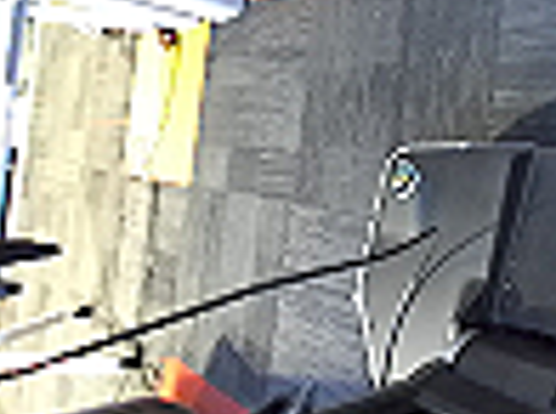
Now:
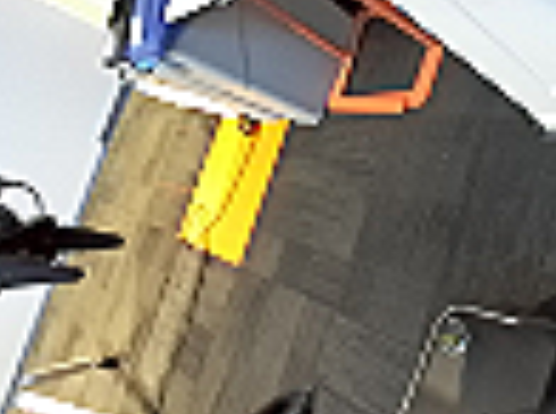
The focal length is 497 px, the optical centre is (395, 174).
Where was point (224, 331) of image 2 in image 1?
[188, 252]
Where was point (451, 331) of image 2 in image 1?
[400, 173]
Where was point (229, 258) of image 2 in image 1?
[177, 179]
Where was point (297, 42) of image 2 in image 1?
out of view
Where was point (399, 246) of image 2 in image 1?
[345, 121]
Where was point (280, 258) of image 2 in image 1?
[228, 165]
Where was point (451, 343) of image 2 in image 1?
[401, 184]
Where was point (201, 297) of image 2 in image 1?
[159, 225]
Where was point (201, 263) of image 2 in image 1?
[151, 192]
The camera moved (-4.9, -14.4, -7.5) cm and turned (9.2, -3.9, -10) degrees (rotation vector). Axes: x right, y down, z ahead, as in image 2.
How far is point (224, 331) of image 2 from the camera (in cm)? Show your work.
In image 1: (188, 252)
Lens distortion: small
Corrected for the turn = (188, 252) rotated by (-9.2, 3.9, 10) degrees = (203, 298)
Disparity in y = 298 − 331 = -33 px
Pixels from centre = 298 − 174 = 124 px
Depth = (focal length × move down − pixels from centre × move ahead) / disparity = (497 × (-14.4) − 124 × (-7.5)) / (-33) = (-7156.8 − (-930)) / (-33) = -6226.8 / (-33) = 188.7 cm
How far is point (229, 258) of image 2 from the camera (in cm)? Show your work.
In image 1: (177, 179)
Lens distortion: small
Corrected for the turn = (177, 179) rotated by (-9.2, 3.9, 10) degrees = (210, 223)
Disparity in y = 223 − 258 = -35 px
Pixels from centre = 223 − 174 = 49 px
Depth = (focal length × move down − pixels from centre × move ahead) / disparity = (497 × (-14.4) − 49 × (-7.5)) / (-35) = (-7156.8 − (-367.5)) / (-35) = -6789.3 / (-35) = 194.0 cm
